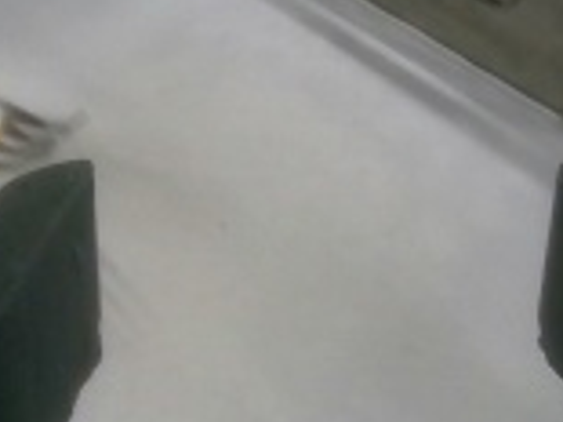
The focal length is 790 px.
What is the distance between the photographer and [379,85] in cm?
26.3

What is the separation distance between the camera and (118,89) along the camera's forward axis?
0.919 feet

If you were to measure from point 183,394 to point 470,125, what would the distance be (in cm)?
11.9

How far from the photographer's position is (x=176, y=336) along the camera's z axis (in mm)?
219

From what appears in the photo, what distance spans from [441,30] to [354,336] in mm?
110

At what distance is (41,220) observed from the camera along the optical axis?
0.270 feet

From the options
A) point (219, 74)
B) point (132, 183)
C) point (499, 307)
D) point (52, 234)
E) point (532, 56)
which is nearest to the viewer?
point (52, 234)

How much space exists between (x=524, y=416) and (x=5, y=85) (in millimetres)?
212

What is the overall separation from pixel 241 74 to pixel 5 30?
106mm

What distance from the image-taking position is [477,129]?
24.6cm

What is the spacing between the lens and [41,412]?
0.253 feet

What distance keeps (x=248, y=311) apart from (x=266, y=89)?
8.5 cm

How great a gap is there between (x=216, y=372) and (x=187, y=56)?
12.5 cm

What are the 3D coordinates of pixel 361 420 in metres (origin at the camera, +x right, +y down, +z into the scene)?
(0.019, 0.051, 0.199)

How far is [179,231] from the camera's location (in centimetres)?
24.0

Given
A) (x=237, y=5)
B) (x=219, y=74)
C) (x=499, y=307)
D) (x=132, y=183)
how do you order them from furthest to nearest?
(x=237, y=5) → (x=219, y=74) → (x=132, y=183) → (x=499, y=307)

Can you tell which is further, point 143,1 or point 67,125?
point 143,1

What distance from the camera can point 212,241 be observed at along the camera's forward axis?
0.24 meters

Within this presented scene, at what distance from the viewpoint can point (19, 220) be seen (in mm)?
83

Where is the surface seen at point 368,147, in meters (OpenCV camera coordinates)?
(0.027, -0.020, 0.248)

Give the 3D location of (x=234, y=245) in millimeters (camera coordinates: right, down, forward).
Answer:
(-14, 10, 234)

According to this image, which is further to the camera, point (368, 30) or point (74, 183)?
point (368, 30)

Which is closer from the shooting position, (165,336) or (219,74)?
(165,336)
